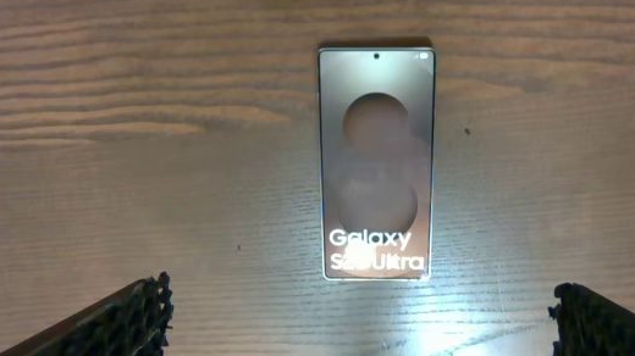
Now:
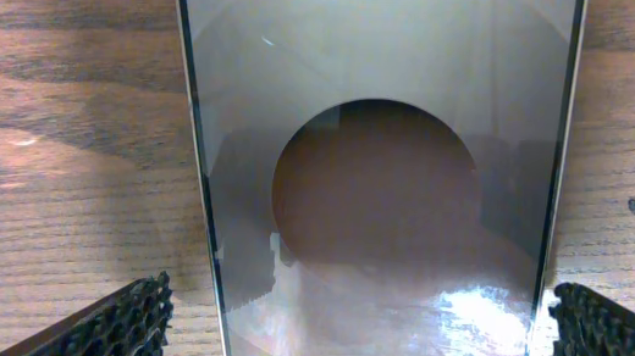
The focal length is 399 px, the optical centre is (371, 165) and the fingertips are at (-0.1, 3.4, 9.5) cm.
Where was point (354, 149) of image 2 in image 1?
[370, 109]
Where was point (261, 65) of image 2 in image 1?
[341, 83]
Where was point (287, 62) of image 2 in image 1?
[349, 82]
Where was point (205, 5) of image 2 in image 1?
[325, 65]
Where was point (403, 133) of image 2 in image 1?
[385, 103]
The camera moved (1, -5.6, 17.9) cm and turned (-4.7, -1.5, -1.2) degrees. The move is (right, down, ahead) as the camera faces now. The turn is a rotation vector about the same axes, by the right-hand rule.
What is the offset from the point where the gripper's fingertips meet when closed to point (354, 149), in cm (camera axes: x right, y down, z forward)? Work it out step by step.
Same point in image 1: (370, 109)
Lens distortion: small
Without the rotation = (370, 109) rotated by (4.7, 1.5, 1.2) degrees = (382, 75)
Parallax in y = 75 - 149 = -74 px
Pixels from centre = 75 - 165 = -90 px
Depth = (focal length × move down - pixels from centre × move ahead) / parallax = (399 × (-5.6) - (-90) × 17.9) / (-74) = (-2234.4 - (-1611)) / (-74) = -623.4 / (-74) = 8.4 cm
Right of the camera = (x - centre x) × depth / focal length = (354 - 371) × 8.4 / 399 = -0.4 cm
Down from the camera = (y - centre y) × depth / focal length = (149 - 165) × 8.4 / 399 = -0.3 cm
Offset = (right, down, depth) - fingertips = (-0.4, -0.3, 8.4) - (-0.1, 3.4, 9.5) = (-0.3, -3.7, -1.1) cm
Between the fingers? no
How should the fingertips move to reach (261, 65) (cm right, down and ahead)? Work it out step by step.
Same point in image 1: (341, 83)
Lens distortion: small
Without the rotation = (341, 83) rotated by (4.7, 1.5, 1.2) degrees = (353, 48)
Parallax in x = 353 - 261 = 92 px
Pixels from centre = 353 - 371 = -18 px
Depth = (focal length × move right - pixels from centre × move ahead) / parallax = (399 × 1 - (-18) × 17.9) / 92 = (399 - (-322.2)) / 92 = 721.2 / 92 = 7.8 cm
Right of the camera = (x - centre x) × depth / focal length = (261 - 371) × 7.8 / 399 = -2.2 cm
Down from the camera = (y - centre y) × depth / focal length = (65 - 165) × 7.8 / 399 = -2.0 cm
Offset = (right, down, depth) - fingertips = (-2.2, -2.0, 7.8) - (-0.1, 3.4, 9.5) = (-2.1, -5.4, -1.7) cm
Between the fingers? no
